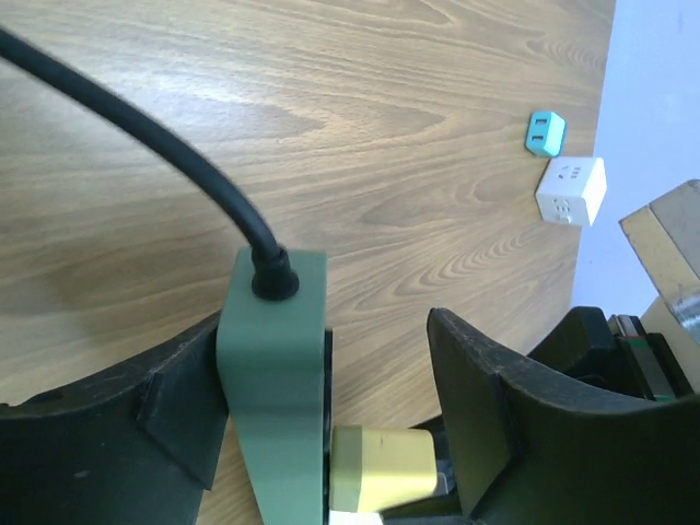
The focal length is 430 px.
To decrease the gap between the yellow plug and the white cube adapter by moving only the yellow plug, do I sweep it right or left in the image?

Right.

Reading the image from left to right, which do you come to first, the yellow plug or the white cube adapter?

The yellow plug.

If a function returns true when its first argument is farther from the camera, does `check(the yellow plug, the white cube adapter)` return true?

No.

